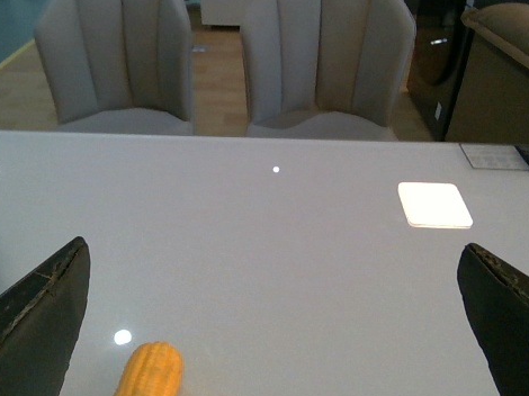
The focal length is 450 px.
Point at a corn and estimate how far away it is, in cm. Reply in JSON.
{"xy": [148, 389], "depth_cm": 36.8}
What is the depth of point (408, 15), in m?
1.082
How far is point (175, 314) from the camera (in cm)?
49.1
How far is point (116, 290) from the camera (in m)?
0.522
